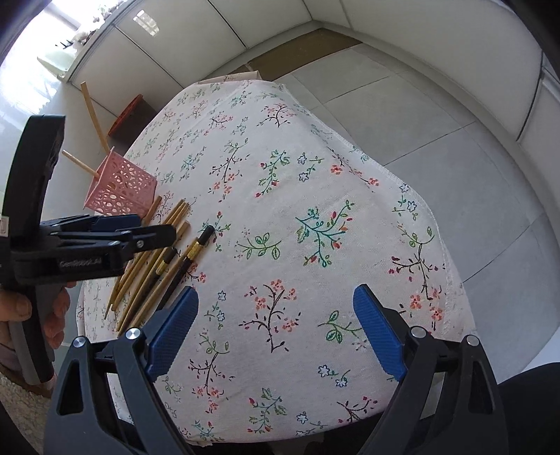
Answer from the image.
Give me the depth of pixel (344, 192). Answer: 160 millimeters.
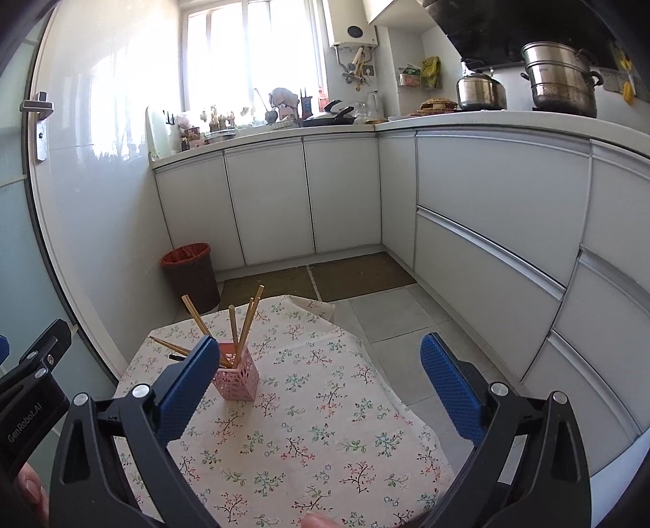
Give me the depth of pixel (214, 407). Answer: 404 millimeters.
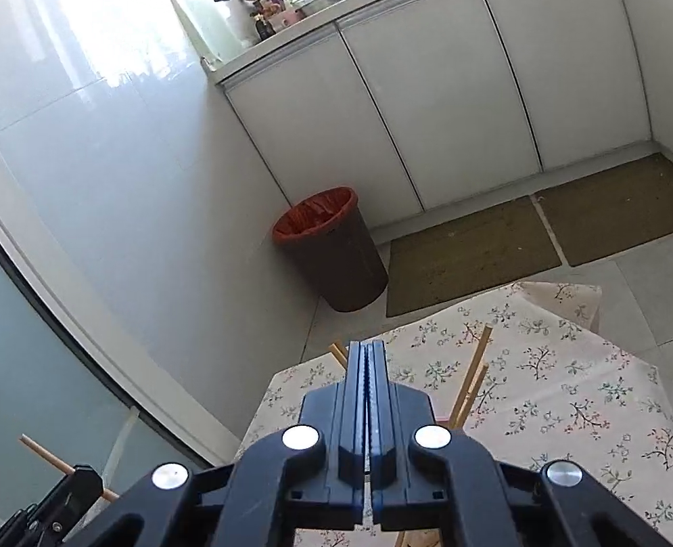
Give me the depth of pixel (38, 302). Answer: 422 millimeters.
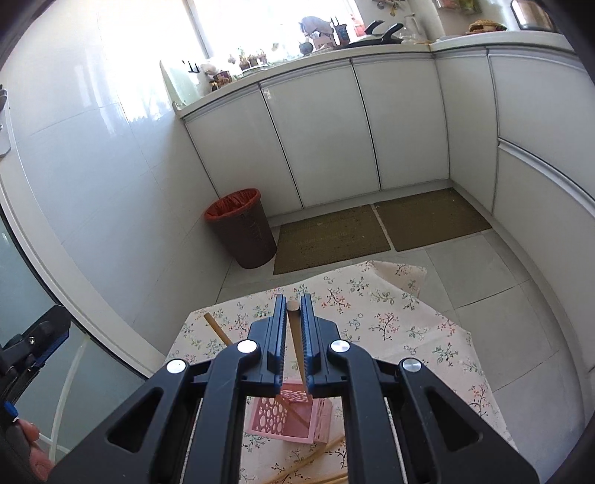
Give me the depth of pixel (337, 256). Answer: 915 millimeters.
